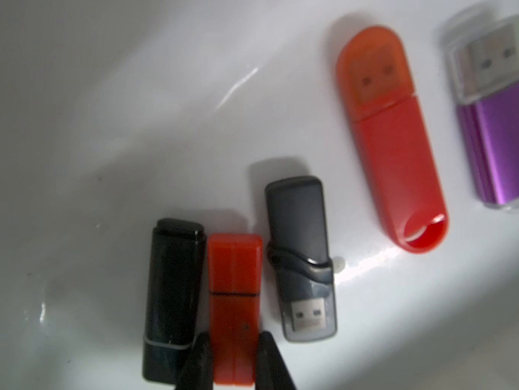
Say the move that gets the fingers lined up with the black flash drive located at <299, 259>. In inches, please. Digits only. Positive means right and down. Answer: (0.7, -1.4)
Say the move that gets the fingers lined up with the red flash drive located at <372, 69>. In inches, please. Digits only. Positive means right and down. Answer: (1.4, -3.4)
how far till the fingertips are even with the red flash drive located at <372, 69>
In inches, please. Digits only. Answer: 0.6
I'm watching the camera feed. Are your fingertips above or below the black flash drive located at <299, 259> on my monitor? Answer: below
